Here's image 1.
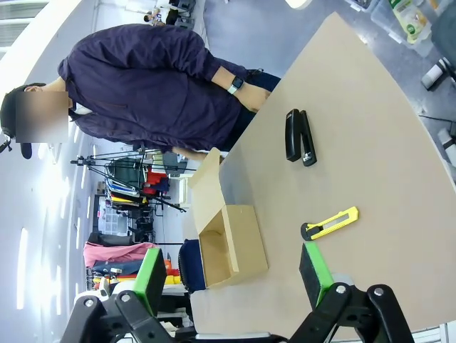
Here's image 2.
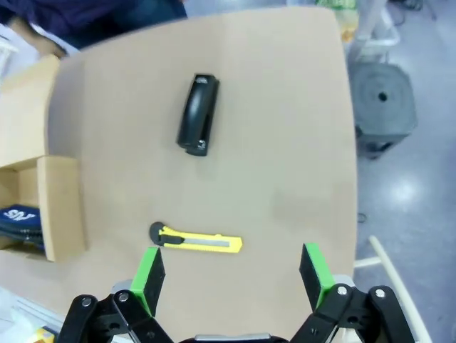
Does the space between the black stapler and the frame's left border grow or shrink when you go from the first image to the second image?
shrink
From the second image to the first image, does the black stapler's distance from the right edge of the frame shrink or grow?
shrink
